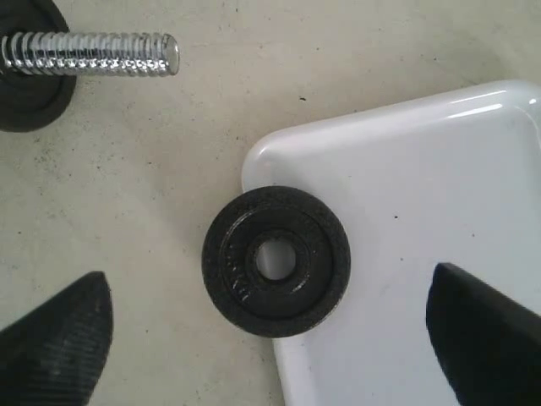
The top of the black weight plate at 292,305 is 30 millimeters above the tabletop.
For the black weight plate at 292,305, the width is 89 millimeters.
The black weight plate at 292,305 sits 253 millimeters from the camera.
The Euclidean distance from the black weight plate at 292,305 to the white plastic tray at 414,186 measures 107 millimeters.
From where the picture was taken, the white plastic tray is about 265 millimeters away.
